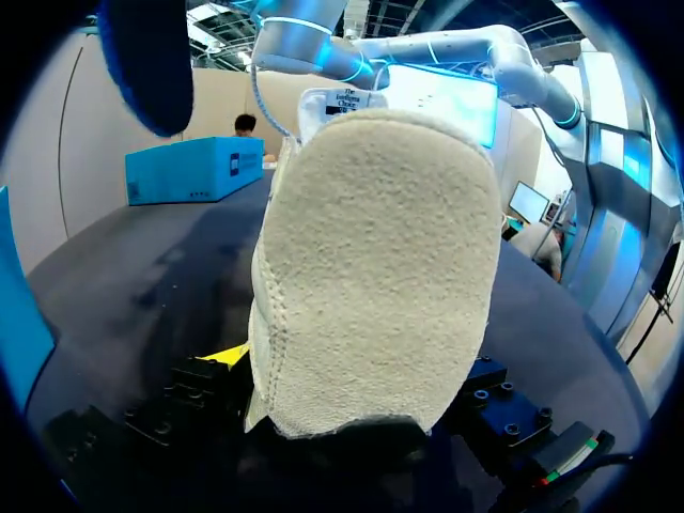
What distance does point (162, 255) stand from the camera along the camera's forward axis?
0.207 m

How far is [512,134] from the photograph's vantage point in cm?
168.8

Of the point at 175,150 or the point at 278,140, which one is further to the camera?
the point at 278,140

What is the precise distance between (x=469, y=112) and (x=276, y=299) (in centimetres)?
215.7

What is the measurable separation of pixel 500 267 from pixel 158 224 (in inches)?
21.94

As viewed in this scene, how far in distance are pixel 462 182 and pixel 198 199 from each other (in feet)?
1.663

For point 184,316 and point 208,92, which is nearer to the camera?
point 184,316

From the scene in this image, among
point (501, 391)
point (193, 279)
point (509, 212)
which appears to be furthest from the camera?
point (509, 212)

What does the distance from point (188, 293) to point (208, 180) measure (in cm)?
33.1

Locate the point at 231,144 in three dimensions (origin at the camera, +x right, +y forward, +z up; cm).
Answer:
(-24.9, 42.6, 26.8)

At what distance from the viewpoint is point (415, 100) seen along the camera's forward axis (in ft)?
5.003

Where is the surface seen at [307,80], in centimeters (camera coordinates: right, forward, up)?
(-35.3, 184.8, 195.3)

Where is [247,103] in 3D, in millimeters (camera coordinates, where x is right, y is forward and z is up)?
(-1088, 2013, 1862)

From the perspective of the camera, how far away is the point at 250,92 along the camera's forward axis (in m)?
1.966

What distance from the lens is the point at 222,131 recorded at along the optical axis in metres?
2.016

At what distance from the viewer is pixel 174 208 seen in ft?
1.193

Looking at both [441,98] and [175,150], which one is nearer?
[175,150]

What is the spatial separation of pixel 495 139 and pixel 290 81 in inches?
91.76

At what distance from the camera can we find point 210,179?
1.276 ft

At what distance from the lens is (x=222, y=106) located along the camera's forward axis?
184.7 cm

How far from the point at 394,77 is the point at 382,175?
86.58 inches

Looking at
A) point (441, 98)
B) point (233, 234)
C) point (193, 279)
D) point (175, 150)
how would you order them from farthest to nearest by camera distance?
1. point (441, 98)
2. point (175, 150)
3. point (233, 234)
4. point (193, 279)

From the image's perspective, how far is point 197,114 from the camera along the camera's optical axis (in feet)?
5.517
